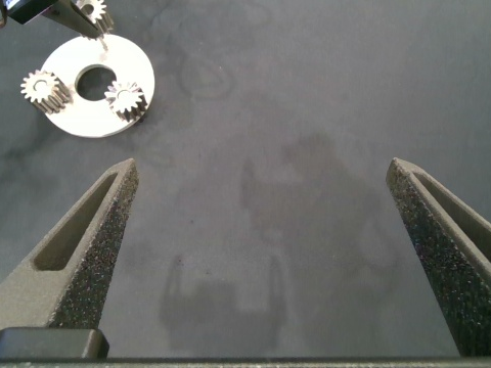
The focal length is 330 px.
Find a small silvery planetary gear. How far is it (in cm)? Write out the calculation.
Position in the image: (46, 92)
Opposite edges: (34, 104), (57, 78)
Size in the image = √((57 - 34)² + (104 - 78)²) = 35 px
Real size ≈ 3.9 cm
Distance from the camera = focal length · real size / size in the image = 330 · 3.9 / 35 = 36.8 cm
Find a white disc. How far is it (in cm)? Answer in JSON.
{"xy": [87, 119], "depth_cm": 38.5}
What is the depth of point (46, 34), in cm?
42.1
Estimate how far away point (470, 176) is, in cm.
39.7
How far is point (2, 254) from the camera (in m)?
0.353
